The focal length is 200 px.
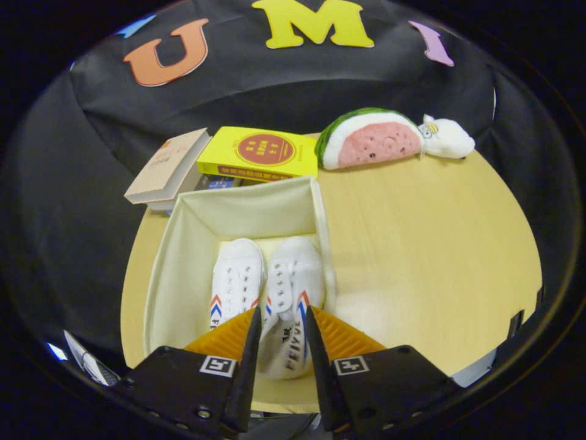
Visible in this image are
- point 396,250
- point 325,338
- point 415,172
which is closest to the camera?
point 325,338

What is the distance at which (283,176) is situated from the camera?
386 millimetres

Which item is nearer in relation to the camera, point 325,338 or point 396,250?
point 325,338

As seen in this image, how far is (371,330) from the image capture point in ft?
0.73

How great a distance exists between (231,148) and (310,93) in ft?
1.06

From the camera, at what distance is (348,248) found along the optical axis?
0.32 metres

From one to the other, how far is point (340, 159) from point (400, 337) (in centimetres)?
40.6

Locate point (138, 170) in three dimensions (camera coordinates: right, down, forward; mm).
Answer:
(-650, -248, 610)

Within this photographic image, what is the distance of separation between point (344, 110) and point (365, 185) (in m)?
0.33

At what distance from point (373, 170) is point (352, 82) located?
0.34 m

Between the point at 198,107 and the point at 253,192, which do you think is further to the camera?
the point at 198,107

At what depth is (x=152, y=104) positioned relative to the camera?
1.319ft

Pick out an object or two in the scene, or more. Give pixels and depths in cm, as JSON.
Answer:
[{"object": "watermelon plush", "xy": [372, 138], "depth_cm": 36.8}, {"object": "beige book", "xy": [167, 168], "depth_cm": 34.8}, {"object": "yellow book", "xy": [259, 153], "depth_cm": 40.1}, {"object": "wooden table", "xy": [430, 256], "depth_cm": 28.0}, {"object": "storage box", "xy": [179, 256], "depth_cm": 22.6}]

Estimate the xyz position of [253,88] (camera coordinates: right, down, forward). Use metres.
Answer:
(-0.112, -0.444, 0.440)

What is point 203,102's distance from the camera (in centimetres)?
45.3

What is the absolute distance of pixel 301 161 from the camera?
1.337 ft

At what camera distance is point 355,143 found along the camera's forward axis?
0.38m

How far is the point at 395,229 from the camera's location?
1.086ft
